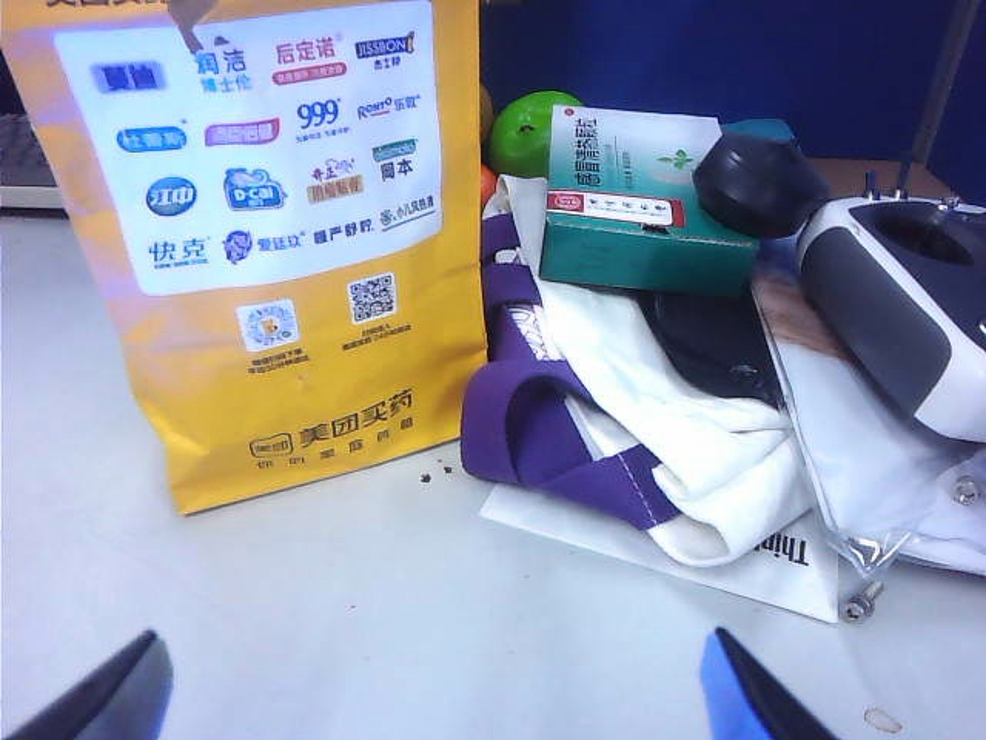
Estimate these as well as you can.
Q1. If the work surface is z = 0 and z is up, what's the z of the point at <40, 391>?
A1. Approx. 0.000m.

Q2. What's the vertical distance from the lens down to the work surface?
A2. Approx. 0.231m.

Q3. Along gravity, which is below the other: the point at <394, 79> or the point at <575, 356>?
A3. The point at <575, 356>.

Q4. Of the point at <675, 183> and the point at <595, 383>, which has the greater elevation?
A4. The point at <675, 183>.

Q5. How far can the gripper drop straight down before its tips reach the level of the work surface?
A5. Approx. 0.147m.

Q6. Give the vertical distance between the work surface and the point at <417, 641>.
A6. Approx. 0.000m.

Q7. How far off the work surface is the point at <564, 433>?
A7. Approx. 0.039m.

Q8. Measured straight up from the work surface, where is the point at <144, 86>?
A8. Approx. 0.183m.

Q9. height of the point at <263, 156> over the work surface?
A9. Approx. 0.160m.

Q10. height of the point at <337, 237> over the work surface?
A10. Approx. 0.127m.

